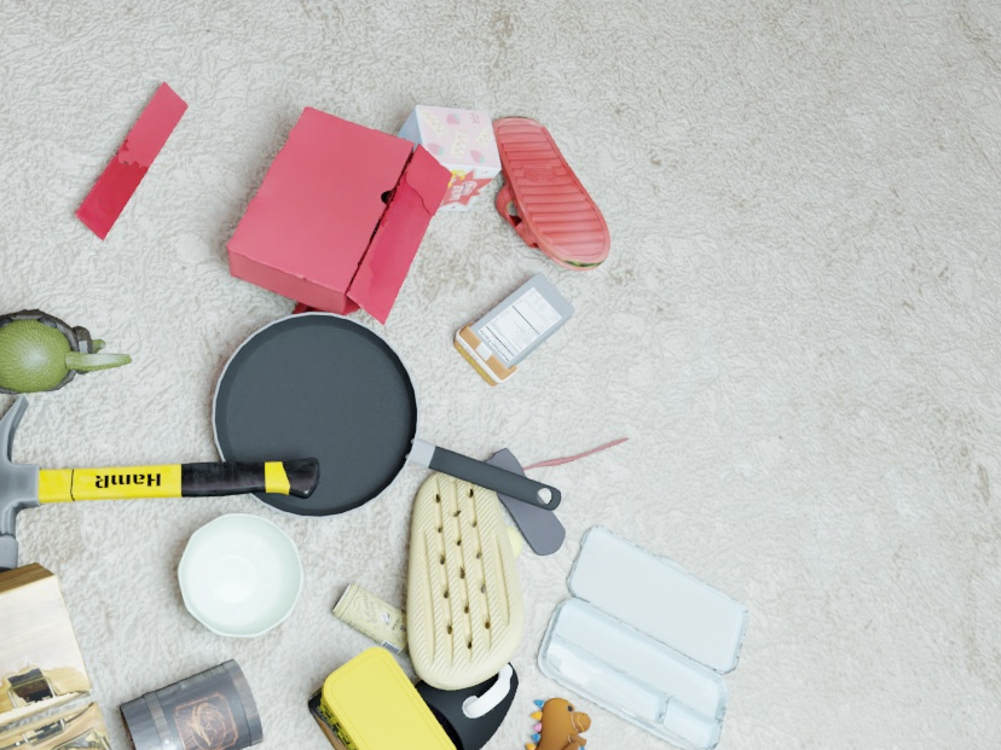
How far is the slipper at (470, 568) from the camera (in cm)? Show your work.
Opposite edges: (451, 476), (451, 690)
Physical span parallel to the image plane ~ 21.2 cm
Span in the image = 690 - 476 = 214 px
Focal length ~ 1110 px
Distance = focal length * physical span / span in the image = 1110 * 21.2 / 214 = 110.0 cm
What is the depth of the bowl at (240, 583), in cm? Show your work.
Opposite edges: (177, 575), (303, 575)
Physical span parallel to the image plane ~ 12.0 cm
Span in the image = 303 - 177 = 126 px
Distance = focal length * physical span / span in the image = 1110 * 12.0 / 126 = 105.7 cm
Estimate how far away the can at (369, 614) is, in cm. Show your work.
Opposite edges: (334, 606), (406, 648)
Physical span parallel to the image plane ~ 8.2 cm
Span in the image = sqrt((406 - 334)**2 + (648 - 606)**2) = 83 px
Distance = focal length * physical span / span in the image = 1110 * 8.2 / 83 = 109.7 cm
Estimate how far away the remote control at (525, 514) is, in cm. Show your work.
Opposite edges: (491, 455), (555, 552)
Physical span parallel to the image plane ~ 12.4 cm
Span in the image = sqrt((555 - 491)**2 + (552 - 455)**2) = 116 px
Distance = focal length * physical span / span in the image = 1110 * 12.4 / 116 = 118.7 cm
